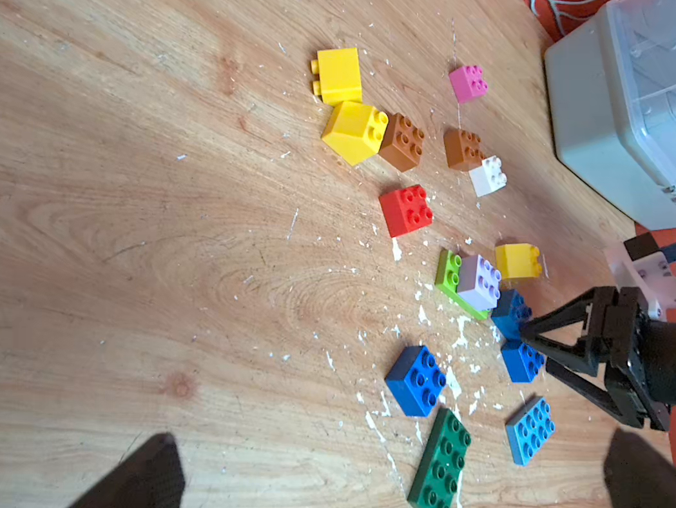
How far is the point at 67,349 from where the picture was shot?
7.93 inches

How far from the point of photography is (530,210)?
1.619ft

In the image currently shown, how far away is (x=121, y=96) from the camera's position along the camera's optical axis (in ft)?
0.755

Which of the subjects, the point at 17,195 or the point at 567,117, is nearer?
the point at 17,195

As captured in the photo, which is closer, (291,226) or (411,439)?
(291,226)

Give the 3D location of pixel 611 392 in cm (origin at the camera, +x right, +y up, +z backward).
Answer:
(22.1, -10.4, -33.6)

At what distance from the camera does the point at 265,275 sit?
0.264m

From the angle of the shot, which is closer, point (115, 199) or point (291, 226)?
point (115, 199)

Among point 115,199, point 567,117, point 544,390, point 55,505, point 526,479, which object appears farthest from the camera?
point 567,117

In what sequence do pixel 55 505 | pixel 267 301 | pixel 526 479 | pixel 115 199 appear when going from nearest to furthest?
pixel 55 505 → pixel 115 199 → pixel 267 301 → pixel 526 479

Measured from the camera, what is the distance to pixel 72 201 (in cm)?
21.1

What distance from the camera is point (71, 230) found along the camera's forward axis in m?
0.208

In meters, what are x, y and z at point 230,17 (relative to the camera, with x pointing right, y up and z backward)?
(-0.068, 0.144, -0.278)

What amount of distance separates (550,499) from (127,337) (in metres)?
0.393

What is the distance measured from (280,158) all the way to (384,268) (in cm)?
10.8

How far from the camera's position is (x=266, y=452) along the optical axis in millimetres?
247

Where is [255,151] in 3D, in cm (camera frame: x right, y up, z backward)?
(-5.0, 6.1, -27.4)

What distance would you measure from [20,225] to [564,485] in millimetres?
479

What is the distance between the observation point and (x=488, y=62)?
50.1 centimetres

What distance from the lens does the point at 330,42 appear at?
33.2 centimetres

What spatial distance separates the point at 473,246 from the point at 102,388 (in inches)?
12.24

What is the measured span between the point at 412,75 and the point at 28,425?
354mm

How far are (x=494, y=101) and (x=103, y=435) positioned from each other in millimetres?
473
